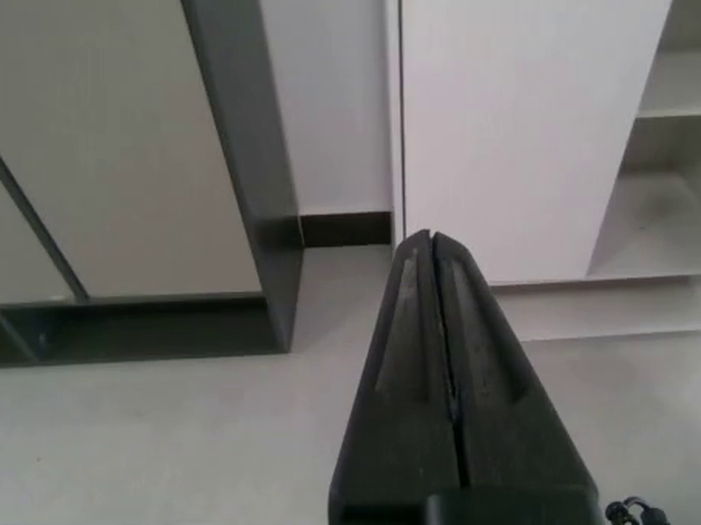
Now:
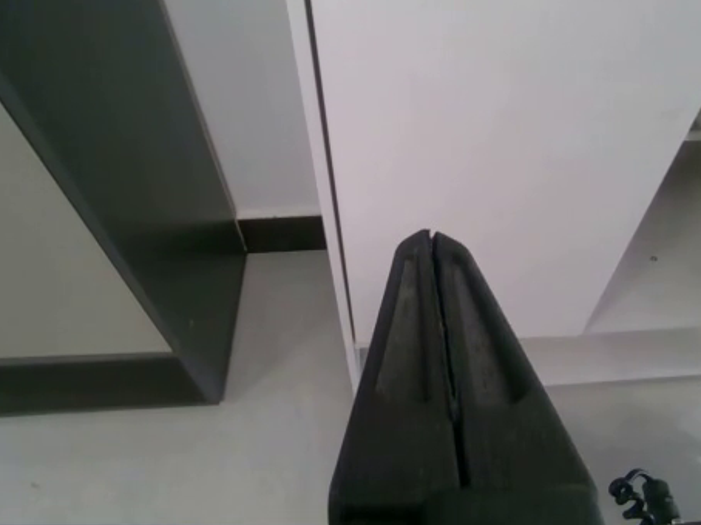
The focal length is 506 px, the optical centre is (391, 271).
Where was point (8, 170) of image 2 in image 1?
[186, 124]
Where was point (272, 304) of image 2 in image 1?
[328, 284]
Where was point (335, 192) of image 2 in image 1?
[402, 145]
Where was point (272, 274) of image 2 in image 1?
[326, 265]
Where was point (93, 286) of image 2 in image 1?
[217, 226]
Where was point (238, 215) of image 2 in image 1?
[301, 211]
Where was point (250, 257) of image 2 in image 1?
[307, 251]
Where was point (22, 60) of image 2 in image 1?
[210, 49]
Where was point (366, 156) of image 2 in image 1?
[426, 115]
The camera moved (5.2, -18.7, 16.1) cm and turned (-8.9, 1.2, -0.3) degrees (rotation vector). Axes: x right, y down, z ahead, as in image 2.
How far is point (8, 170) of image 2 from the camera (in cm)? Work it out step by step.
Same point in image 1: (186, 124)
Lens distortion: small
Corrected for the turn = (186, 124) rotated by (8.9, -1.2, 0.3) degrees = (162, 31)
Shift in x = 162 − 8 = 154 px
Pixels from centre = 162 − 391 = -229 px
Depth = (focal length × move right − pixels from centre × move ahead) ÷ shift = (506 × 5.2 − (-229) × 16.1) ÷ 154 = (2631.2 − (-3686.9)) ÷ 154 = 6318.1 ÷ 154 = 41.0 cm
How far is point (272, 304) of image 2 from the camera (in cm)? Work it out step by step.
Same point in image 1: (328, 284)
Lens distortion: small
Corrected for the turn = (328, 284) rotated by (8.9, -1.2, 0.3) degrees = (317, 205)
Shift in y = 205 − 304 = -99 px
Pixels from centre = 205 − 271 = -66 px
Depth = (focal length × move down − pixels from centre × move ahead) ÷ shift = (506 × (-18.7) − (-66) × 16.1) ÷ (-99) = (-9462.2 − (-1062.6)) ÷ (-99) = -8399.6 ÷ (-99) = 84.8 cm
